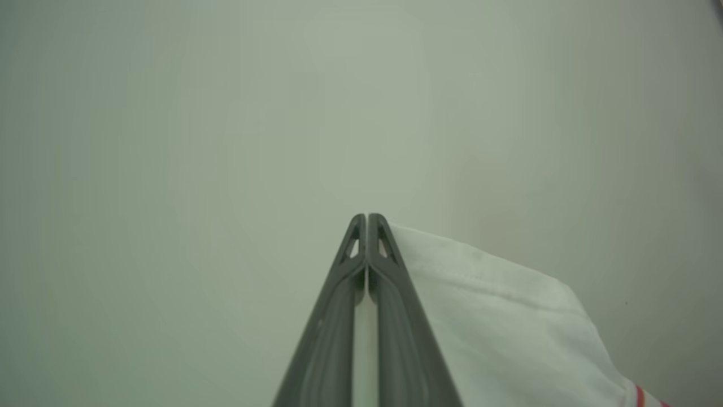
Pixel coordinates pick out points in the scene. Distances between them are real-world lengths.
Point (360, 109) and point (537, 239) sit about 39.8 centimetres from each other.
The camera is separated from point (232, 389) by 38.6 centimetres.
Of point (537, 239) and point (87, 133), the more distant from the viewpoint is point (537, 239).
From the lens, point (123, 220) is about 37.9 centimetres away.
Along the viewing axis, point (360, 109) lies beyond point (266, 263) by 6.4 centimetres.
